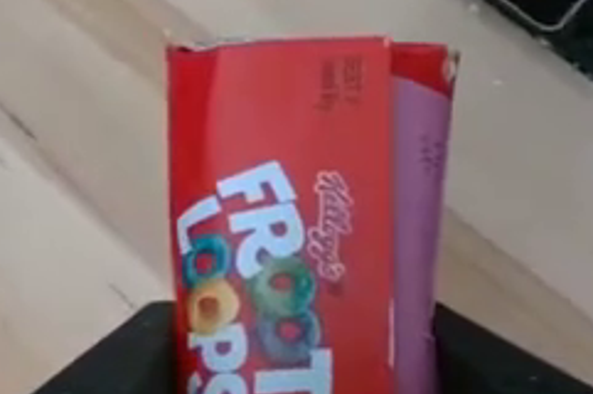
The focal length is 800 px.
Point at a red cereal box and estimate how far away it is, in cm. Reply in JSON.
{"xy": [306, 116], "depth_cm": 8.8}
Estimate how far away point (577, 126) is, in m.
0.26
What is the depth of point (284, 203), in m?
0.09
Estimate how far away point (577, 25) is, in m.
0.25
